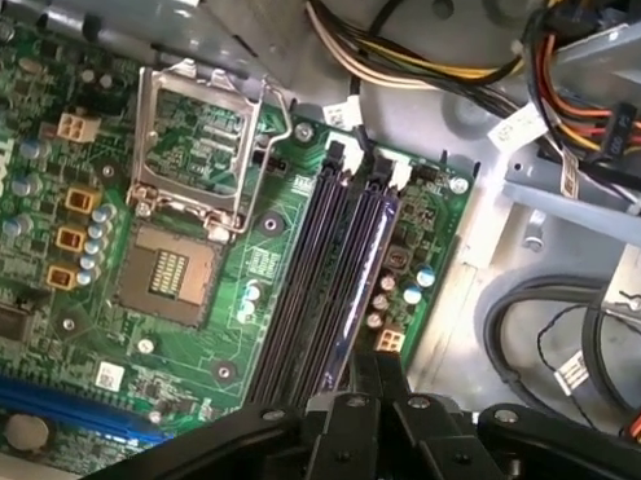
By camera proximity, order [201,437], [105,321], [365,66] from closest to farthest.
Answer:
[201,437], [365,66], [105,321]

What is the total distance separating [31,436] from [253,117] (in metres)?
0.187

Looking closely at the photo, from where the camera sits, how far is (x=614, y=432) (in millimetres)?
254

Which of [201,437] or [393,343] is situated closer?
[201,437]

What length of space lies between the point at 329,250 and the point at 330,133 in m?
0.051

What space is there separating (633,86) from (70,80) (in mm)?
221

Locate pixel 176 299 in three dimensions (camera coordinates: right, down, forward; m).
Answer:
(-0.065, 0.027, 0.236)

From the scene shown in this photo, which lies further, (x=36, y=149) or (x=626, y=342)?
(x=626, y=342)

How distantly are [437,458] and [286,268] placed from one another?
0.144m

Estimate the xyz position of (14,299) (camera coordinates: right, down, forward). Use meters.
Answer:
(-0.141, 0.027, 0.240)

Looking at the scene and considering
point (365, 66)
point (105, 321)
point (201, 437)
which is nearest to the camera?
point (201, 437)

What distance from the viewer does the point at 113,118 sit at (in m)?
0.222

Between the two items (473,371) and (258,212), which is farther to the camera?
(473,371)

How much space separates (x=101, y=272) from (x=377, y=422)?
0.171m

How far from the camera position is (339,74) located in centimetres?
22.6

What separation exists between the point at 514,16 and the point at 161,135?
0.538 feet

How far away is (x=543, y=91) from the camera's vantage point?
183 millimetres

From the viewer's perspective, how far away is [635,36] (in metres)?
0.130

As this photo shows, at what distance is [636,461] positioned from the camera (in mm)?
91

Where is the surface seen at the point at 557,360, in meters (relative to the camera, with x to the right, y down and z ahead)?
(0.120, 0.061, 0.254)

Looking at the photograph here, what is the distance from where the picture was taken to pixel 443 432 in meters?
0.103

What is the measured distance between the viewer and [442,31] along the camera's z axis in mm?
220

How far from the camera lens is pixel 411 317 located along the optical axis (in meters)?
0.238
